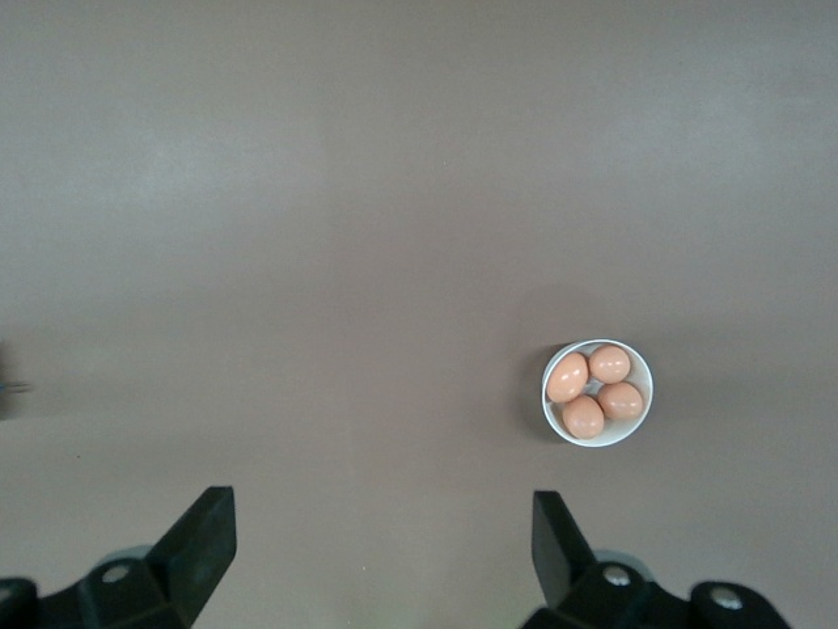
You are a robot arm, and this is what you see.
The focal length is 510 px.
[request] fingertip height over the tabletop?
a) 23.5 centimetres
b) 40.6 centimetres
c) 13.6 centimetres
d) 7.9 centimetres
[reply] b)
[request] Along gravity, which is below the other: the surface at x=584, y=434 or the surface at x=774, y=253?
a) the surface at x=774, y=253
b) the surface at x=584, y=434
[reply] a)
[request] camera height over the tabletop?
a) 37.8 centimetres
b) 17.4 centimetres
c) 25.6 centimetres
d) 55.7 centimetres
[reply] d)
